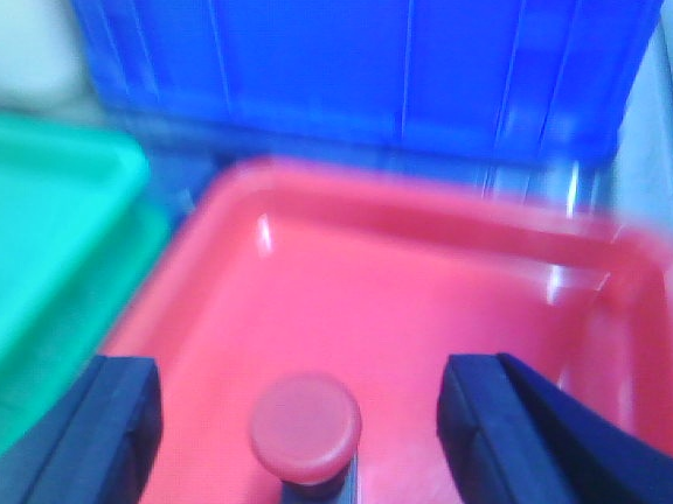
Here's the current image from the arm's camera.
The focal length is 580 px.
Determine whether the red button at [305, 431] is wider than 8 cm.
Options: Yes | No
No
